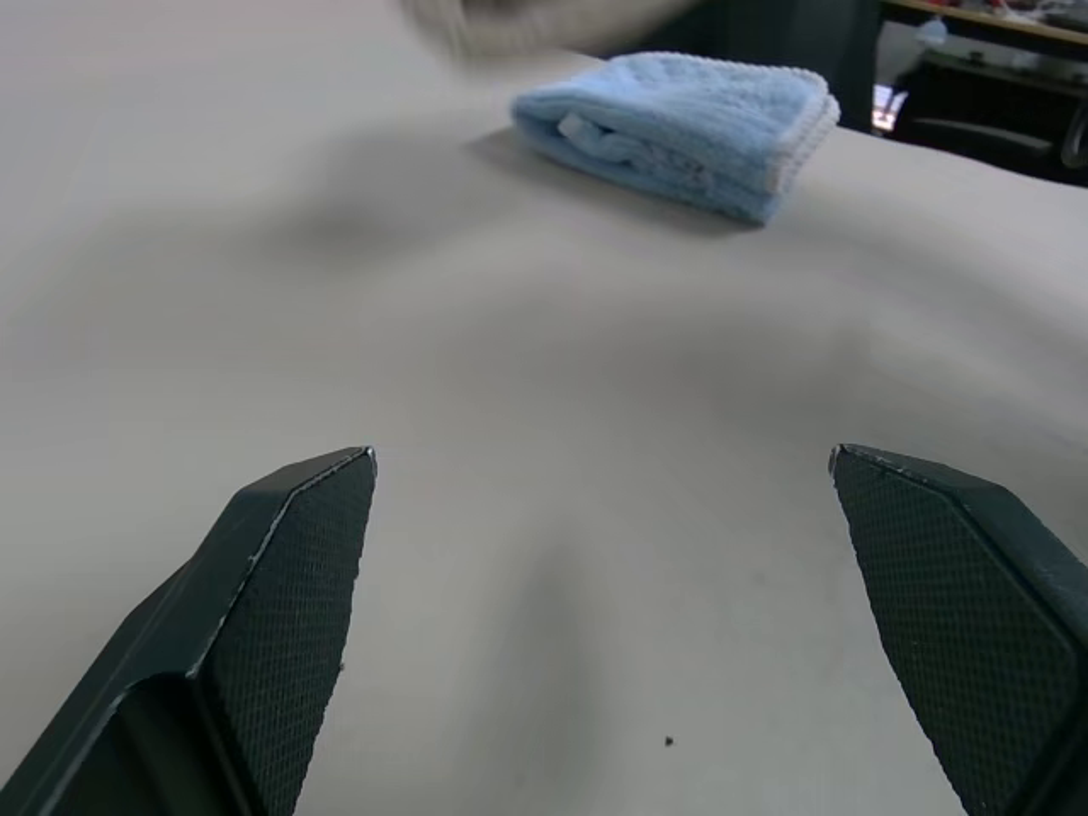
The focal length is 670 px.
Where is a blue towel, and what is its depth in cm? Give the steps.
Pixel: (711, 135)
Opposite edges: (554, 83), (810, 155)
Size in the image = √((810 − 554)² + (155 − 83)²) = 266 px
True size ≈ 14.6 cm
Depth = focal length × true size / size in the image = 670 × 14.6 / 266 = 36.8 cm
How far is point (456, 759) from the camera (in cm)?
12.1
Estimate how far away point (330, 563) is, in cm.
8.4
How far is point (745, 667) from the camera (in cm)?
14.8
